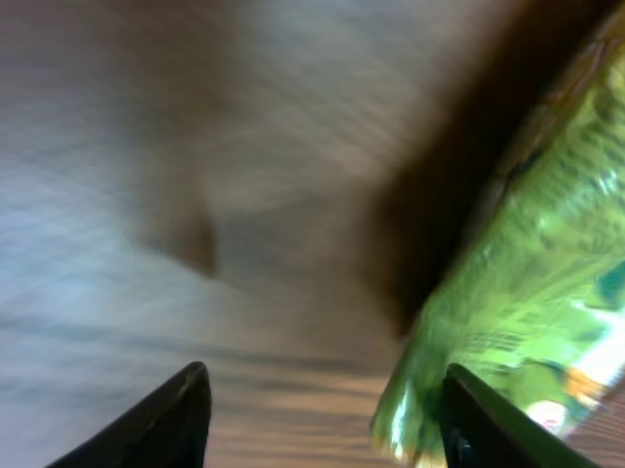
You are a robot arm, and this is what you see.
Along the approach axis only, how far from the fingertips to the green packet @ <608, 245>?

19 mm

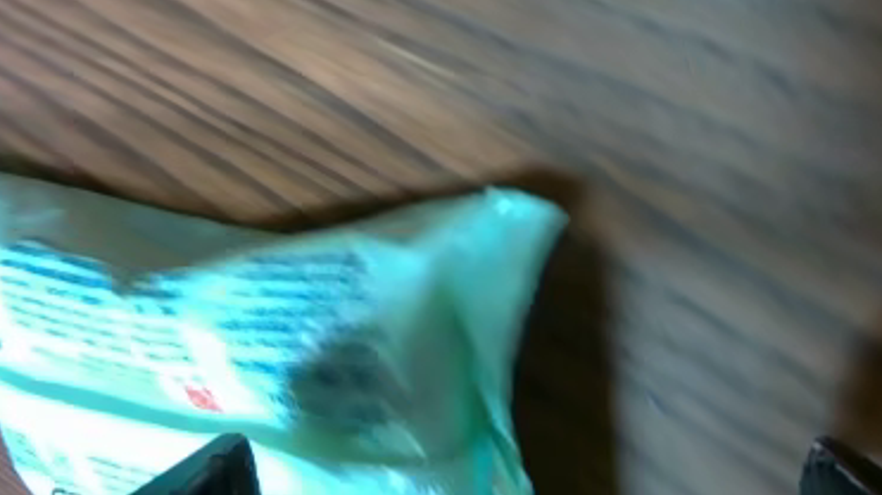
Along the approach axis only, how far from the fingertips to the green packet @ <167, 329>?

22 mm

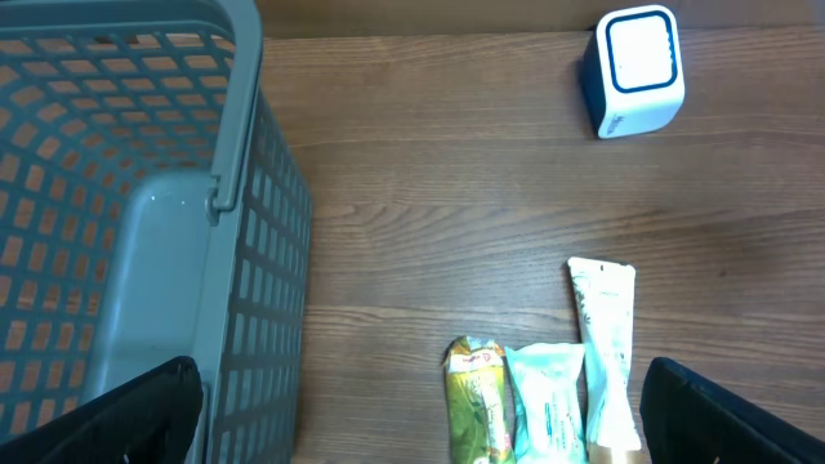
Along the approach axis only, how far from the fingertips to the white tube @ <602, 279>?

315 mm

